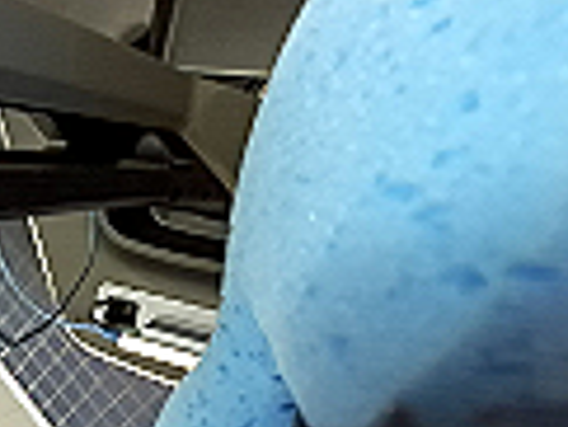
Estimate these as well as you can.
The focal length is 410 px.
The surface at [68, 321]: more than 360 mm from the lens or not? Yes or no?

Yes.

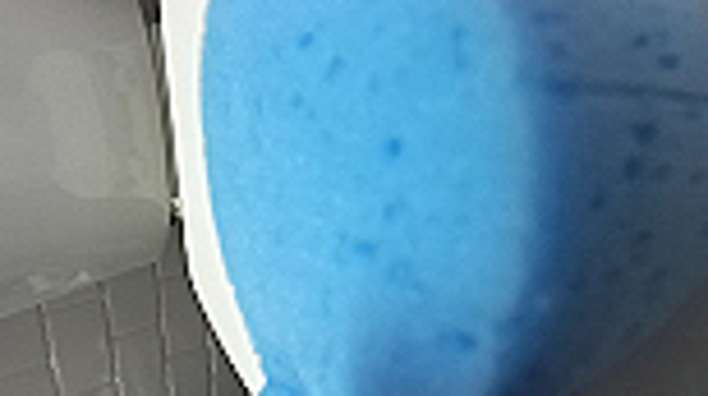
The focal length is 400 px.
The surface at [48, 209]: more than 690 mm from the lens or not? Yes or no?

No.

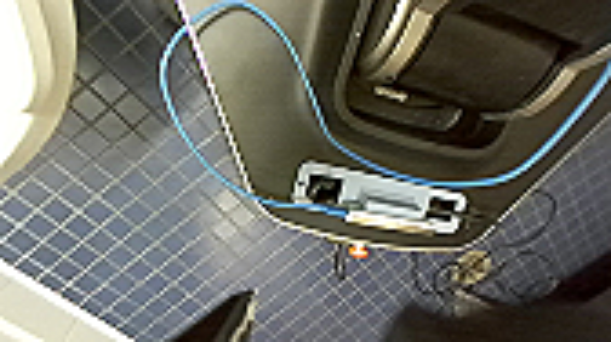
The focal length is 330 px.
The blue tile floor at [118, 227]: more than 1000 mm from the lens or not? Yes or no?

No.

